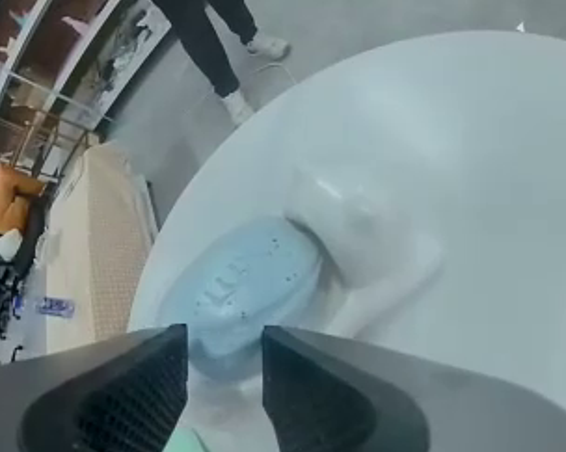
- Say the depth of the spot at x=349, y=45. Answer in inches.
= 40.0
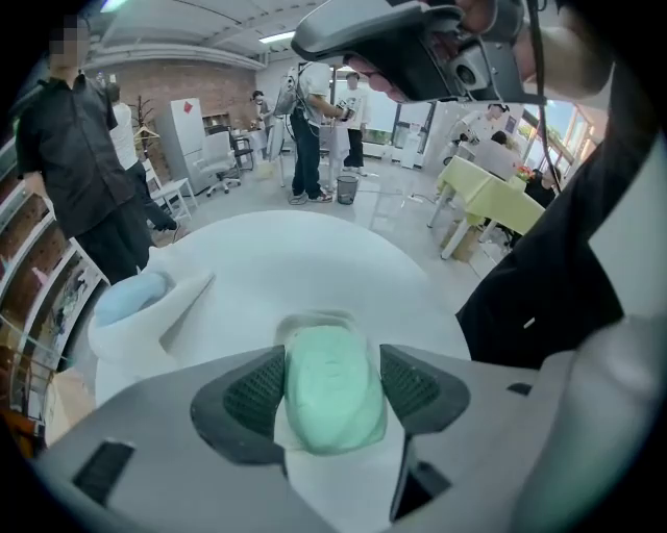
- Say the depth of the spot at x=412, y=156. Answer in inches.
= 123.4
